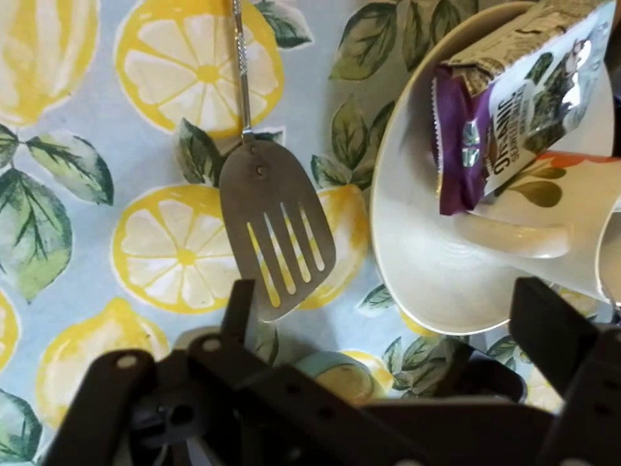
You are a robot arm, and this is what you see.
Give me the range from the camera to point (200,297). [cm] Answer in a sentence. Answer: From where the picture was taken, point (200,297) is about 26.8 cm away.
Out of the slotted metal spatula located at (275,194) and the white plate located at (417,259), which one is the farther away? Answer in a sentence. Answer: Comparing the slotted metal spatula located at (275,194) with the white plate located at (417,259), the object at greater depth is the white plate.
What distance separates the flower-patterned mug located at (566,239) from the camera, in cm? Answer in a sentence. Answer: The distance between the lens and the flower-patterned mug located at (566,239) is 26.4 cm.
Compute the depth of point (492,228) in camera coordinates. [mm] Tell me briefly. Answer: The camera is separated from point (492,228) by 282 mm.
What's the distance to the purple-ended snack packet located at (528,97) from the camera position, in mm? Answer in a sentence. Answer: From where the picture was taken, the purple-ended snack packet located at (528,97) is about 262 mm away.
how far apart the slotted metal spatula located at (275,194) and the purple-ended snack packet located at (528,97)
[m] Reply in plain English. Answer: Straight-line distance, the slotted metal spatula located at (275,194) to the purple-ended snack packet located at (528,97): 0.147 m.
